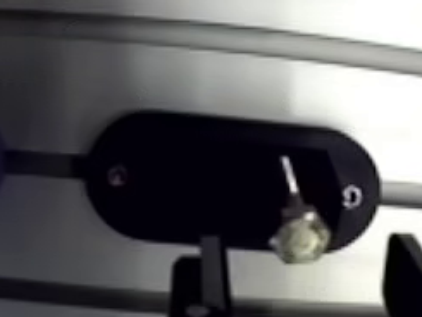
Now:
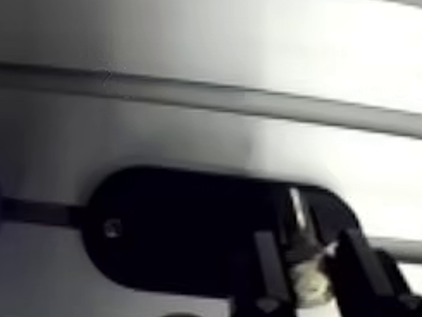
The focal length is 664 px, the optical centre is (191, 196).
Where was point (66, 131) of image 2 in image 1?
[70, 78]
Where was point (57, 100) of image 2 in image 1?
[60, 46]
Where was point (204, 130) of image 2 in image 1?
[213, 72]
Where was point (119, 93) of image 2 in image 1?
[126, 38]
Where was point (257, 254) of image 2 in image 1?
moved
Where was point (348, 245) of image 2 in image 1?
moved
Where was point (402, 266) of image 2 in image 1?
out of view
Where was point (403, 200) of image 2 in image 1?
out of view
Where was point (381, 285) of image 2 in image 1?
on the gripper
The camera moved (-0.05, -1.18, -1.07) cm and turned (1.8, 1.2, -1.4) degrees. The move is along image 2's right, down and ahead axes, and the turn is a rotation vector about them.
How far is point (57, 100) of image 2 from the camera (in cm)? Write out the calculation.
In image 1: (60, 46)
Lens distortion: too large to triangulate
Depth ≈ 23.5 cm
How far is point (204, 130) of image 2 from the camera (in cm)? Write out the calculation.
In image 1: (213, 72)
Lens distortion: small
Corrected for the turn = (213, 72) rotated by (-1.8, -1.2, 1.4) degrees = (202, 94)
Shift in y = 94 - 130 = -36 px
Pixels from centre = 94 - 196 = -102 px
Depth = (focal length * move down - pixels from centre * move ahead) / shift = (664 * (-1.18) - (-102) * (-1.07)) / (-36) = (-783.52 - 109.14) / (-36) = -892.66 / (-36) = 24.8 cm
